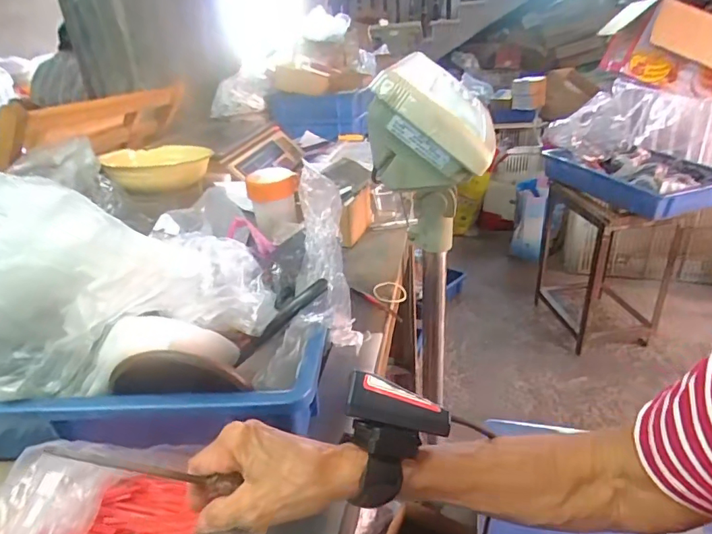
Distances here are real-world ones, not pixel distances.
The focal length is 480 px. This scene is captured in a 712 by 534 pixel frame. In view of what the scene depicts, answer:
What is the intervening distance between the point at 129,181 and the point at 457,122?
0.577 m

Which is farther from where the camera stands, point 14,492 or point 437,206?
point 437,206

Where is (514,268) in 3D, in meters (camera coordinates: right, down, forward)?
(0.624, 0.004, 1.892)

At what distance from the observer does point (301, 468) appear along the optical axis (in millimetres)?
299

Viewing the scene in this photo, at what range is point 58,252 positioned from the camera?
1.114ft

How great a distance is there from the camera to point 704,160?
1.399 m

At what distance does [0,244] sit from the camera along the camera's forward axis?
1.131 feet

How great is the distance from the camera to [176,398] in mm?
371

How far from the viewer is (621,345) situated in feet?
4.819

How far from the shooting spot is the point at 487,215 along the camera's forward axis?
2.226 metres

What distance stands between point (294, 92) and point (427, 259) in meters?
0.880

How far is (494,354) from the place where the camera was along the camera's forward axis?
1.508 m

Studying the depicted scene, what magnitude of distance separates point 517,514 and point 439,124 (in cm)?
36.9

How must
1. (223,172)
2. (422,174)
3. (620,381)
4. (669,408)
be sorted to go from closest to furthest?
1. (669,408)
2. (422,174)
3. (223,172)
4. (620,381)

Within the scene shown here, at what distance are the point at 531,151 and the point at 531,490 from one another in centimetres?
219.8

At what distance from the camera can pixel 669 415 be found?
27.0 centimetres

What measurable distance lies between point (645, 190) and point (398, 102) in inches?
37.25

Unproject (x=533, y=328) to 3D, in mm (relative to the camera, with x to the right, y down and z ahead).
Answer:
(594, 204, 1602)

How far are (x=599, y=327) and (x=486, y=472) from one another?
1462mm

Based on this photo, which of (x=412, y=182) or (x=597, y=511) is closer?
(x=597, y=511)

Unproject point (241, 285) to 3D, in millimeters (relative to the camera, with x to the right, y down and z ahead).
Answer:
(-125, 20, 519)

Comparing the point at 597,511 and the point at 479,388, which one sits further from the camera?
the point at 479,388

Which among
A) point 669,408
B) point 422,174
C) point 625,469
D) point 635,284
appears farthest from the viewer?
point 635,284
